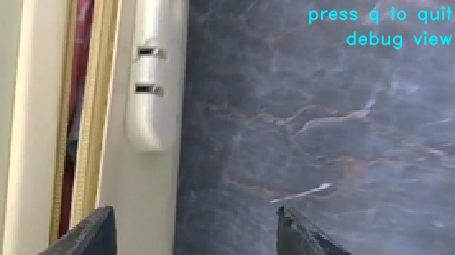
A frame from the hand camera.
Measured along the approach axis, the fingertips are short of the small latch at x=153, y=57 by 101 mm.
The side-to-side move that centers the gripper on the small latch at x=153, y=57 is 19 mm to the left.
